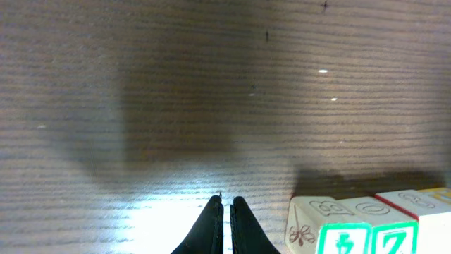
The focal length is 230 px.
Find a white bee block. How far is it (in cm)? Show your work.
Position in the image: (326, 229)
Edge pixels: (287, 225), (369, 225)
Size in the image = 369 - 287 = 82 px
Actual size ≈ 4.2 cm
Depth = focal length · actual size / size in the image = 230 · 4.2 / 82 = 11.8 cm
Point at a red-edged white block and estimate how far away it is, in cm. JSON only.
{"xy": [431, 211], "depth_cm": 12.4}
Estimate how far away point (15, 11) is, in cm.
9.7
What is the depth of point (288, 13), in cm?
12.2
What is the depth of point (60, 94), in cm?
10.4
